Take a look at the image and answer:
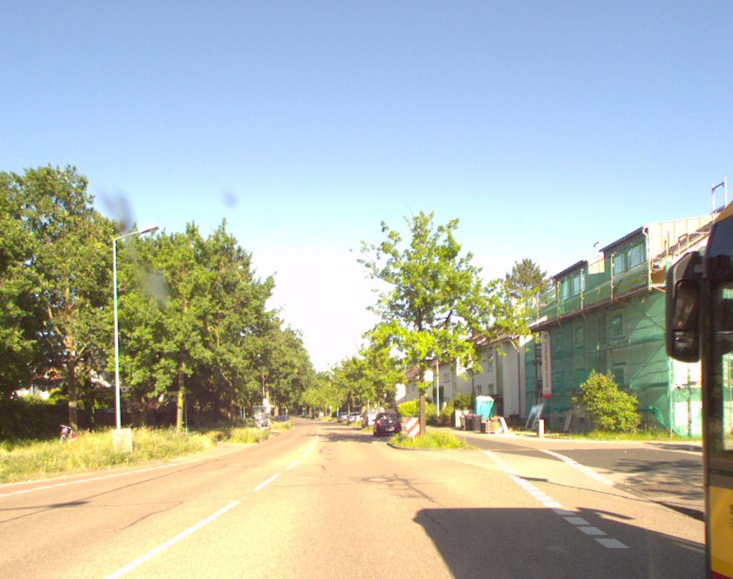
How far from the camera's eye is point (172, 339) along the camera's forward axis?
28.0 meters

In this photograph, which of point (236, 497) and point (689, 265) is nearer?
point (689, 265)

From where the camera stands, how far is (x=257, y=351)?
37.9 metres

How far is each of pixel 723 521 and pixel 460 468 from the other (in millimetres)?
12000

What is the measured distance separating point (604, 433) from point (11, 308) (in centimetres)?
2731

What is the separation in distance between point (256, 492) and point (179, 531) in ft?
11.8

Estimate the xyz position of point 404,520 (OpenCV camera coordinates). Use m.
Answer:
(0.52, 3.21, 7.91)

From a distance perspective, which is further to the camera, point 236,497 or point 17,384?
point 17,384

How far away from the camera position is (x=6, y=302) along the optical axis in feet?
69.9

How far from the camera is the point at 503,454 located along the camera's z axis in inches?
709

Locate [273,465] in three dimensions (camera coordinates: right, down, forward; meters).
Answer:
(-2.80, 5.11, 16.51)

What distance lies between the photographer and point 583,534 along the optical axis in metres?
7.05

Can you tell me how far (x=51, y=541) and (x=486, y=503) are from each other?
21.5ft

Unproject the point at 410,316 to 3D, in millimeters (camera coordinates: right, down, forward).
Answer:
(1837, 1265, 26421)

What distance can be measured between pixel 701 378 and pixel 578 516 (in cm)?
513

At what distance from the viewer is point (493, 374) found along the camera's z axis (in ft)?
172

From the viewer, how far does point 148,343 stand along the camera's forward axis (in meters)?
24.6

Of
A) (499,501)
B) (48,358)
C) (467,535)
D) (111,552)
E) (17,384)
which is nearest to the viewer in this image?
(111,552)

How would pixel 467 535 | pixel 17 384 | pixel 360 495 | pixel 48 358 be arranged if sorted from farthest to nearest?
pixel 48 358 → pixel 17 384 → pixel 360 495 → pixel 467 535

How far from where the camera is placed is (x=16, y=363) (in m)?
25.1

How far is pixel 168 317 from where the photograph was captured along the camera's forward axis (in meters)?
26.0

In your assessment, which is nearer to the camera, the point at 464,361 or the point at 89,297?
the point at 464,361

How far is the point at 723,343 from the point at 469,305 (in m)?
22.3
